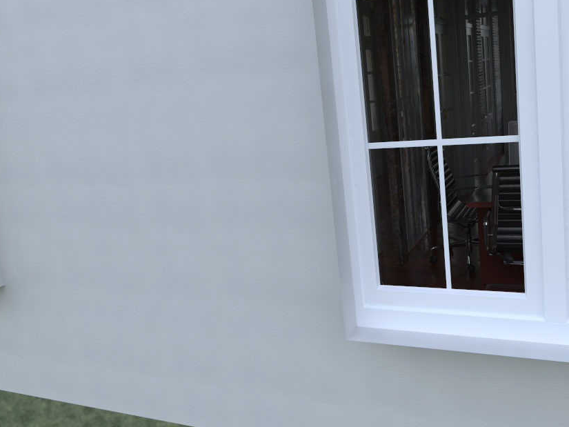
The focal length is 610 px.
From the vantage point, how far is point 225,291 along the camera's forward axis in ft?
9.48

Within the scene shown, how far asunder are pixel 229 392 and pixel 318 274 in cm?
84

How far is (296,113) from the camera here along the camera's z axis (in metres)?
2.50

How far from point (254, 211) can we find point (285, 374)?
0.78 m

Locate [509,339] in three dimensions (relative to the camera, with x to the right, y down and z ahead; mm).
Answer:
(807, 450, 2199)

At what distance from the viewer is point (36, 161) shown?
10.6ft

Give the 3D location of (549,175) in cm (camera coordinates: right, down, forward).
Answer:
(87, -13, 200)

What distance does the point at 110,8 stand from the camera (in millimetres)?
2791

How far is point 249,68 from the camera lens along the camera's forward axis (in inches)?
100

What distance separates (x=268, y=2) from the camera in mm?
2434

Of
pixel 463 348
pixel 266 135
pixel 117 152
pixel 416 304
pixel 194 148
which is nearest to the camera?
pixel 463 348

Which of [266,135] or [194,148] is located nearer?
[266,135]

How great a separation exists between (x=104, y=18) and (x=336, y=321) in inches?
68.7

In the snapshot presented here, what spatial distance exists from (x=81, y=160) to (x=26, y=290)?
94 centimetres

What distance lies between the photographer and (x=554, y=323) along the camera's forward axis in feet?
6.93

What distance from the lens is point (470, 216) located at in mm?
4856

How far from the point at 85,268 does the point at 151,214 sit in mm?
576

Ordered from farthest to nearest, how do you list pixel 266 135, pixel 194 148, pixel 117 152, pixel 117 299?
pixel 117 299
pixel 117 152
pixel 194 148
pixel 266 135

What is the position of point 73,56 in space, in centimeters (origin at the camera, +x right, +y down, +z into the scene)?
(-103, -76, 296)

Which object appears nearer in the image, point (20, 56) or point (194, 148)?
point (194, 148)

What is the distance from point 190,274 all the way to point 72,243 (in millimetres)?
759

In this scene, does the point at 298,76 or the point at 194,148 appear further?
the point at 194,148

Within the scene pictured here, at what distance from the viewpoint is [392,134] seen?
5.02 metres
